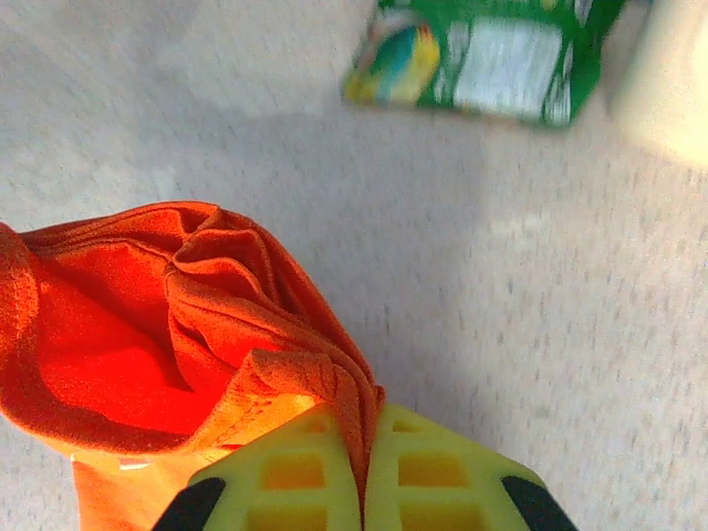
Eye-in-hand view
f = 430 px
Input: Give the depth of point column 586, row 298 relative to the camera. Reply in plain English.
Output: Approximately 0.253 meters.
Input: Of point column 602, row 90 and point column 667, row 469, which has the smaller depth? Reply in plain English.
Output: Point column 667, row 469, I think.
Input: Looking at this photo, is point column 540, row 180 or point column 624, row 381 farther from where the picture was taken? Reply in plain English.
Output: It's point column 540, row 180.
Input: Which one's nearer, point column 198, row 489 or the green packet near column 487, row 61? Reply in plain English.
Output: Point column 198, row 489, by the look of it.
